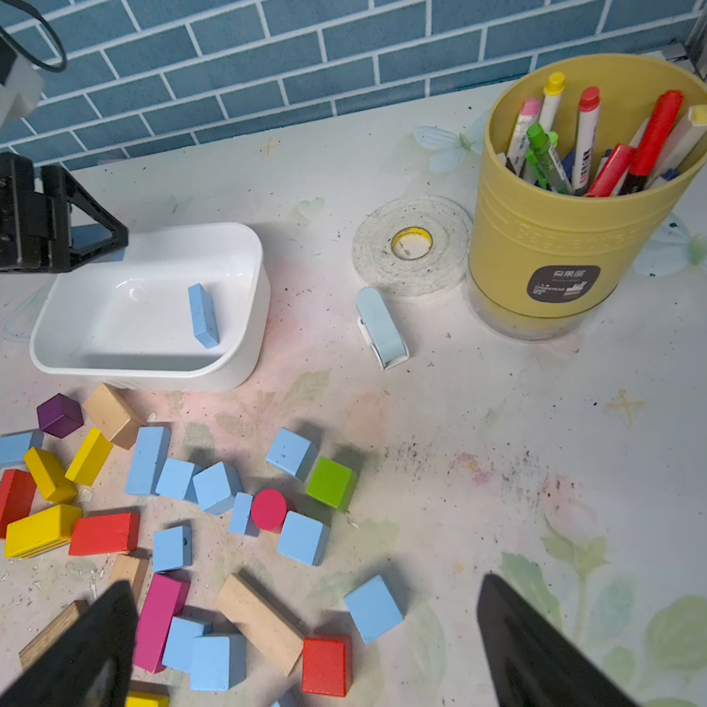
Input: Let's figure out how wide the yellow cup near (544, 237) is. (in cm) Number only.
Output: 12
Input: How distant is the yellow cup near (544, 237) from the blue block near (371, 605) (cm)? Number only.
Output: 25
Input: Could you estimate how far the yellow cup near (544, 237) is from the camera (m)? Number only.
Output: 0.24
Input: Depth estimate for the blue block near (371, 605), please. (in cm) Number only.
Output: 27
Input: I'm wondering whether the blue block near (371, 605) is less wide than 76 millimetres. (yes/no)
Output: yes
